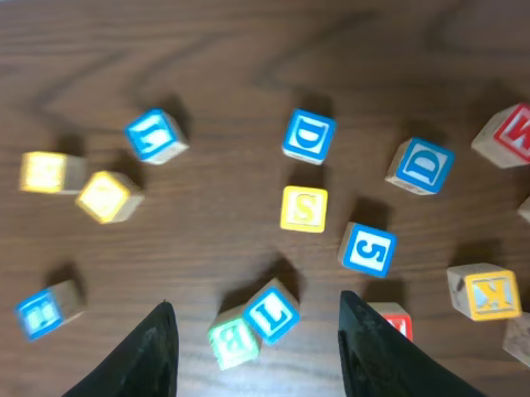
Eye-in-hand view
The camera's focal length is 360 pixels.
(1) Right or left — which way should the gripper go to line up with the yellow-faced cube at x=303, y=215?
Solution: Right
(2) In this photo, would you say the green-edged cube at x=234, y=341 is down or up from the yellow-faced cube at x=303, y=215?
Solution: Down
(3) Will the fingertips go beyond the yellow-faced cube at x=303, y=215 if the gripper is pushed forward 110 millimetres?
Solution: No
